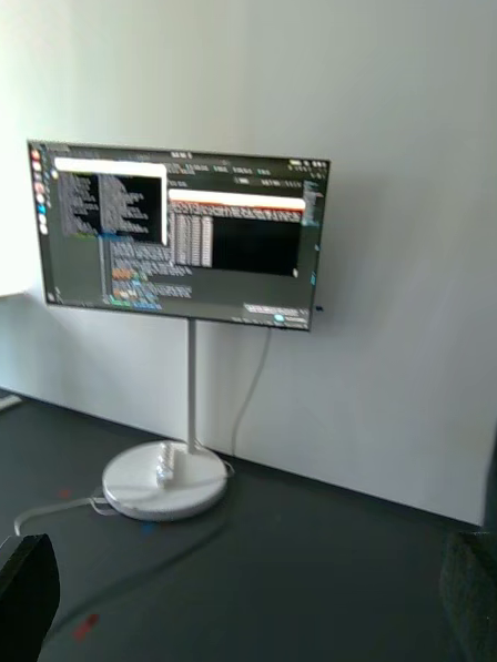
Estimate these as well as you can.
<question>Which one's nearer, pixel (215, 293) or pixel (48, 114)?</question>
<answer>pixel (215, 293)</answer>
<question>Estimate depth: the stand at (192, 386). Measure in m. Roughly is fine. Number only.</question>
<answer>2.0</answer>
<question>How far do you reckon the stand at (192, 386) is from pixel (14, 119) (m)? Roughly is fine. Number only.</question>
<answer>1.6</answer>
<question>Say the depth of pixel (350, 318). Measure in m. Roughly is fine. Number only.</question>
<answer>1.8</answer>
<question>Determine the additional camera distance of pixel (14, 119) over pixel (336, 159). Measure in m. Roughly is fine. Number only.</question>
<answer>0.5</answer>
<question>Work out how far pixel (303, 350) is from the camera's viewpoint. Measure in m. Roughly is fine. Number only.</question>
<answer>1.9</answer>
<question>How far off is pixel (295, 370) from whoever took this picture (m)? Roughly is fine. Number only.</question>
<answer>2.0</answer>
